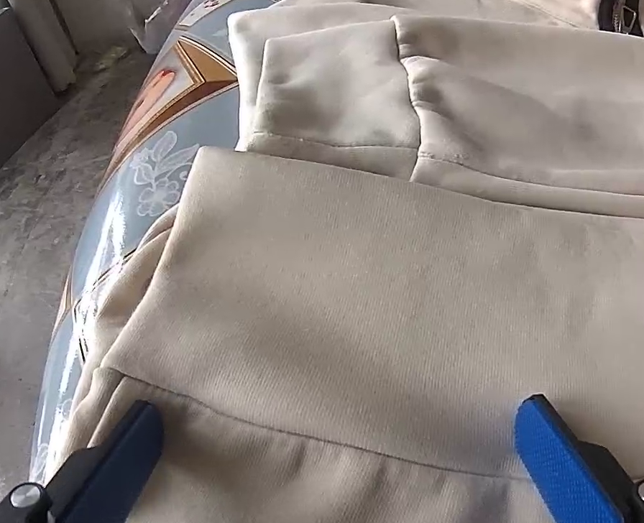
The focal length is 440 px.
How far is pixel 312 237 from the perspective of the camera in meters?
0.14

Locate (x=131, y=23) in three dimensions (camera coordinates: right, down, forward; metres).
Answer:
(-0.635, -0.793, 1.214)

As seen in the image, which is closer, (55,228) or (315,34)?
(315,34)

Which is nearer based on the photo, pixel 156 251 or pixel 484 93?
pixel 156 251

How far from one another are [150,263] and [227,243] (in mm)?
31

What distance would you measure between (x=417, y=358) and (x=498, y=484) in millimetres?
42

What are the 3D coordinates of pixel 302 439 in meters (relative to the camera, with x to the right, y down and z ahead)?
(-0.005, 0.046, 0.109)

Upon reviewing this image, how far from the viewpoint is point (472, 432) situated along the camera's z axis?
108 millimetres

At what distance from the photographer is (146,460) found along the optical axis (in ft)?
0.32

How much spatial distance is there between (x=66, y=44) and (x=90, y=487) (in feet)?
5.49

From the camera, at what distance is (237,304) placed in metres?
0.13

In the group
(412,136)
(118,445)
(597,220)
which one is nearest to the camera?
(118,445)

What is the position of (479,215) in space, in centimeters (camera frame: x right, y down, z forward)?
(5.1, -1.6, 13.8)

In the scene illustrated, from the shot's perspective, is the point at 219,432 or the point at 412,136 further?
the point at 412,136

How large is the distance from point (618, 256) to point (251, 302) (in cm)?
12.3

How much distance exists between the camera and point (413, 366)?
11.9 cm

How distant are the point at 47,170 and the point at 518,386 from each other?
3.989 ft

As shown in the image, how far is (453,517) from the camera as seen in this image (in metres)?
0.10

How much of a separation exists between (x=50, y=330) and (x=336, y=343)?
2.637 ft

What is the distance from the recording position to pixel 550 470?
82 mm

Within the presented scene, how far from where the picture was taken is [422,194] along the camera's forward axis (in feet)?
0.47

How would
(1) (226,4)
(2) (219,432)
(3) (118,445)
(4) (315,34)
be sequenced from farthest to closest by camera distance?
1. (1) (226,4)
2. (4) (315,34)
3. (2) (219,432)
4. (3) (118,445)

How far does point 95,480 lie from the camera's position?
7.3 centimetres
